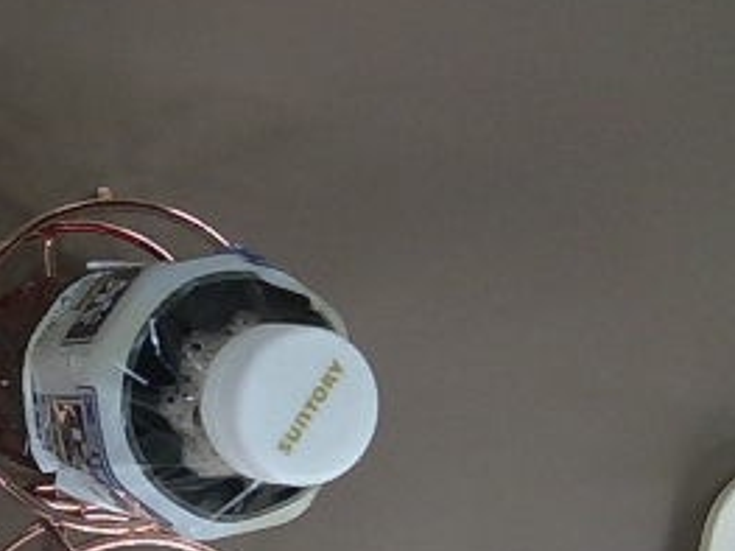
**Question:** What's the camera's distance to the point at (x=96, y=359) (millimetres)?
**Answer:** 279 mm.

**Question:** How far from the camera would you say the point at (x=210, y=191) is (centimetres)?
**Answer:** 45.8 cm.

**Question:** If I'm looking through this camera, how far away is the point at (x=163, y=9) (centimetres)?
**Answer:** 45.4 cm.

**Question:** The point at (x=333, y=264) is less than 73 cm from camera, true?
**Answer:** Yes.

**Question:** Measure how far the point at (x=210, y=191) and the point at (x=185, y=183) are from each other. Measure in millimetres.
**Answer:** 9 mm.

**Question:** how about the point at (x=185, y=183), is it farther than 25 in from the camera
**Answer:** No.

